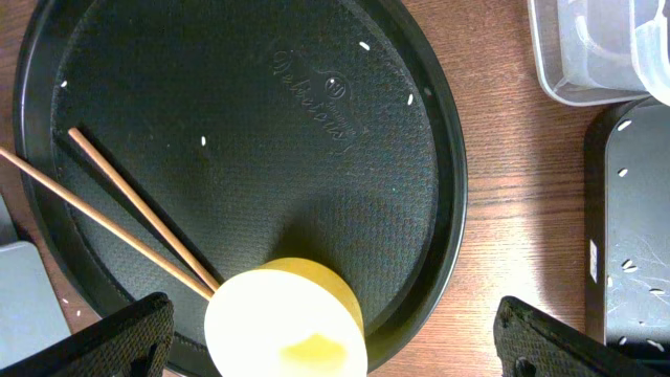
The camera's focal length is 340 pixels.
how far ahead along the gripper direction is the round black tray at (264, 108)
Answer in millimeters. 171 mm.
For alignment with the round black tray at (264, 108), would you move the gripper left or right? Left.
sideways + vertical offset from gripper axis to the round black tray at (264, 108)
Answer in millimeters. Left by 49 mm, up by 22 mm.
